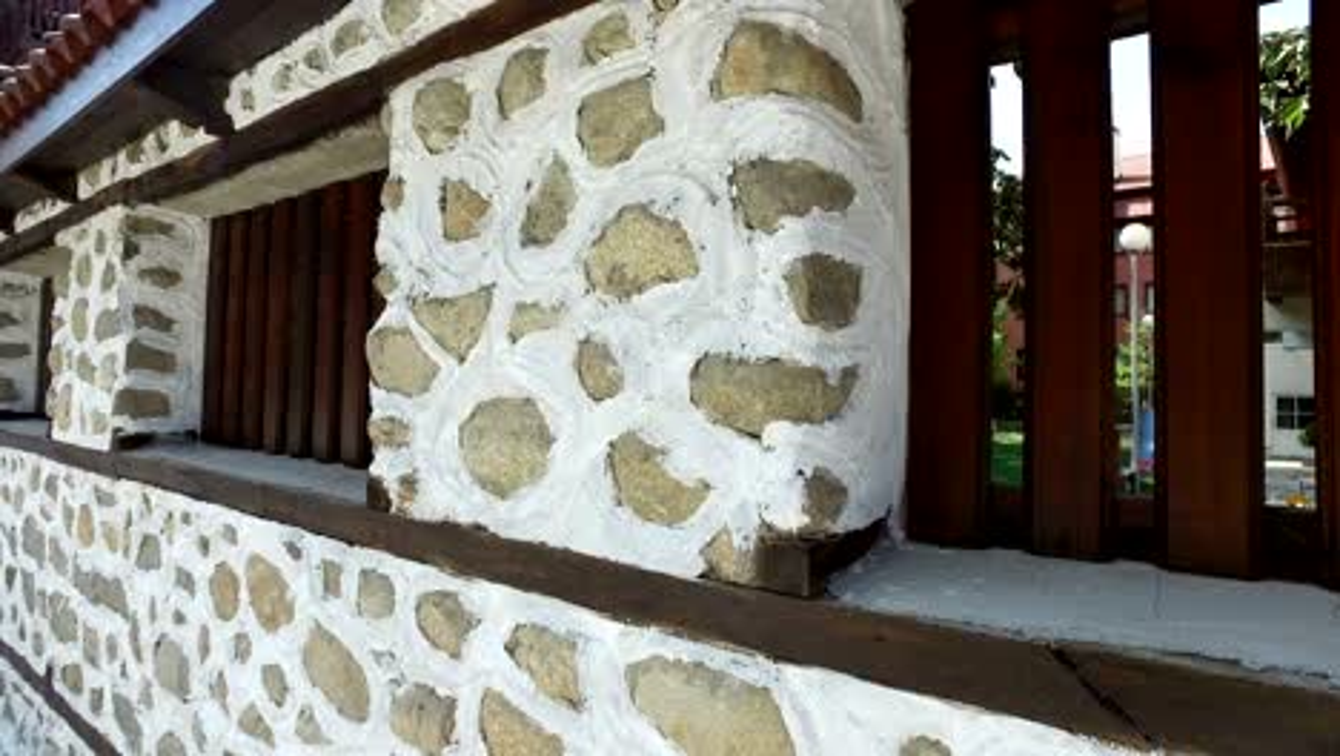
Compute the real length of the stone pillar at 130,327.
0.81 m
Estimate the distance between the camera and the vertical wooden slat at 356,319.
3.30 m
Along the viewing direction, how far away is the dark window recess at 293,325?
3.61 m
